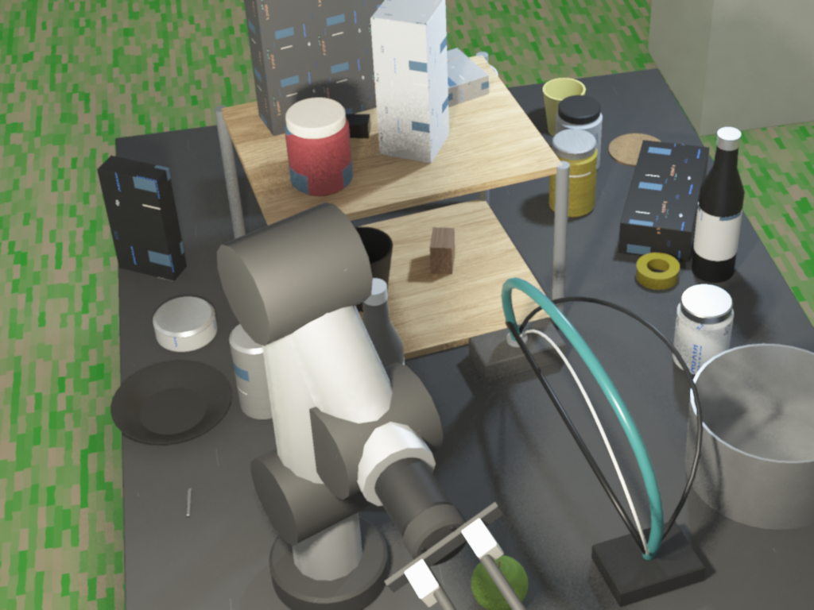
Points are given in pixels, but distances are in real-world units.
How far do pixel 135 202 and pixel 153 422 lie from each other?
33.7cm

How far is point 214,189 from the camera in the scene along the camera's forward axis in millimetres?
2228

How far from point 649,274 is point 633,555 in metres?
0.517

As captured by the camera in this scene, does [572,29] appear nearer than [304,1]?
No

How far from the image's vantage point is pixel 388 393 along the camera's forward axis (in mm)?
1403

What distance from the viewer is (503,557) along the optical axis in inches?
61.60

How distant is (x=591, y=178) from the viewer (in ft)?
6.852

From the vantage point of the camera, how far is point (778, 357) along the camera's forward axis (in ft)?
5.683

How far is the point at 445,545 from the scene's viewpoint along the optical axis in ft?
4.343

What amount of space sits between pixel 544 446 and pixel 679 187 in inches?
20.54

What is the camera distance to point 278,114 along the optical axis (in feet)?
6.052

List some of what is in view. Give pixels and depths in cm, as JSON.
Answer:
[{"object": "can", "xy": [184, 324], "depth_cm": 192.6}, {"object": "box", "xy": [142, 217], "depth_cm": 199.5}]

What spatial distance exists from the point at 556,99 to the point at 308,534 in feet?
3.279

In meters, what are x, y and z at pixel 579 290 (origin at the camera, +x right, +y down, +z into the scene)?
(0.244, -0.021, 1.998)

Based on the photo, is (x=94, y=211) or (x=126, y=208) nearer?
(x=126, y=208)

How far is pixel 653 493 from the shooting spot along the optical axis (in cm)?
151.0

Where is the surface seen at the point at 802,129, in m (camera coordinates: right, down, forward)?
(1.083, -0.482, 3.873)

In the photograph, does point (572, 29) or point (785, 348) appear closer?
point (785, 348)
